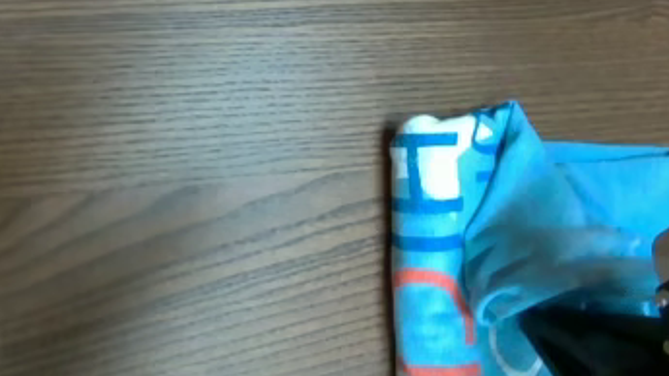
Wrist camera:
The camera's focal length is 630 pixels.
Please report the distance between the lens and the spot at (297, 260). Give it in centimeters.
35.0
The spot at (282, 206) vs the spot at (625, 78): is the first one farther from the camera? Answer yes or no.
no
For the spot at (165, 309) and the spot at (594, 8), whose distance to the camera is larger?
spot at (594, 8)
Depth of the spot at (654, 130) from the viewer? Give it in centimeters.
41.9
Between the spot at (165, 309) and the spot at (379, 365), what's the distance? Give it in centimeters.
12.7
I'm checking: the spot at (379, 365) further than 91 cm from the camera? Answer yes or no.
no
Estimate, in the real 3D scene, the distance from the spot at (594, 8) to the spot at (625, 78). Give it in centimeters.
4.9
